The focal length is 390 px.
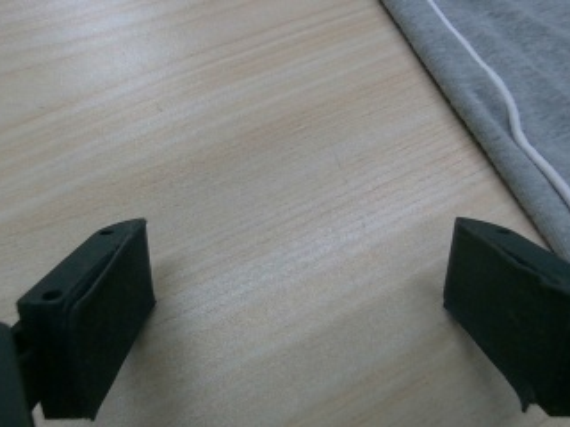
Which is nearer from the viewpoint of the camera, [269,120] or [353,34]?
[269,120]

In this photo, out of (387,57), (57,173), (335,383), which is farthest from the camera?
(387,57)

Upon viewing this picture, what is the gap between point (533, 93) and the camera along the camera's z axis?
14.3 centimetres

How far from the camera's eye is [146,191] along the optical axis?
116mm

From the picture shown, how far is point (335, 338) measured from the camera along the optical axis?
3.90 inches

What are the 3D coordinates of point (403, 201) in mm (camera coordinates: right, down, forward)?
(36, -4, 119)

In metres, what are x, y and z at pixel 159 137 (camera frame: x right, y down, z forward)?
(-0.042, -0.025, 0.126)

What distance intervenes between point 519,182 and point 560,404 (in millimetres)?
76

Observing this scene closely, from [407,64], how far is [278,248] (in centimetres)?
9.0

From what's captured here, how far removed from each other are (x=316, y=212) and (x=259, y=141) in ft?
0.103

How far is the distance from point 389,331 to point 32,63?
0.504 feet

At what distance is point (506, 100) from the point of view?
0.140m

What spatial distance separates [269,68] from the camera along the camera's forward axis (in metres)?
0.143

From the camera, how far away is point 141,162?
12.1cm

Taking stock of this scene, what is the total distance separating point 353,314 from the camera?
102 millimetres

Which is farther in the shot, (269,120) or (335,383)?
(269,120)

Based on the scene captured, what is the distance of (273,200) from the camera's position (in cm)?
11.7

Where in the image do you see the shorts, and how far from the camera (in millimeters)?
(553, 116), 138 millimeters
